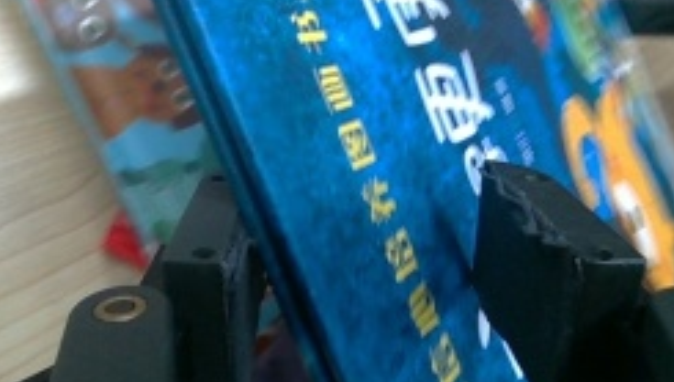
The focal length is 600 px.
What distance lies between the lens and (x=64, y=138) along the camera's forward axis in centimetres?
18.2

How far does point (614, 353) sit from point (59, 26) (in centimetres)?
16.0

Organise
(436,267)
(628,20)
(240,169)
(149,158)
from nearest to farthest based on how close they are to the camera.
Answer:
(240,169) → (436,267) → (149,158) → (628,20)

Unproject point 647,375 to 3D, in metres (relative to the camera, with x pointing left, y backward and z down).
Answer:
(-0.038, -0.073, 0.022)

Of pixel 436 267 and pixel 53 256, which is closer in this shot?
pixel 436 267

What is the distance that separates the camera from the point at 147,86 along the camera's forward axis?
17.7 cm

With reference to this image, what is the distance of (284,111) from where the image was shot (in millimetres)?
89

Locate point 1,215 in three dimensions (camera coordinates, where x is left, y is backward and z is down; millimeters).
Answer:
(97, -169, 7)

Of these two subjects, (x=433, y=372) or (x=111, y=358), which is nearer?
(x=111, y=358)

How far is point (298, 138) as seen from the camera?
0.294ft

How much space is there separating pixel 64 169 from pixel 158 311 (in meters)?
0.129

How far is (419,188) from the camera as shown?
11.4 cm

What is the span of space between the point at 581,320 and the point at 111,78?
145 millimetres

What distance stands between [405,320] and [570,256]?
0.029m

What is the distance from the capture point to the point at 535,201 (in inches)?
3.63

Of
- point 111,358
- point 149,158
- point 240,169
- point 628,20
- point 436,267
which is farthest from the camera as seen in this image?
point 628,20

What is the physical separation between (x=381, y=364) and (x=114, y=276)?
0.395 ft

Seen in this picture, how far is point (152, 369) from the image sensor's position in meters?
0.060

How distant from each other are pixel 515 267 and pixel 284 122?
0.137 feet

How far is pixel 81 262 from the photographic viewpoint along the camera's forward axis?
0.178 m

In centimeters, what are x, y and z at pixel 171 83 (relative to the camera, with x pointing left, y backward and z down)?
(5.1, -18.2, -3.3)

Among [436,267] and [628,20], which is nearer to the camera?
[436,267]

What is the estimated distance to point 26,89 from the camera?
0.178 meters
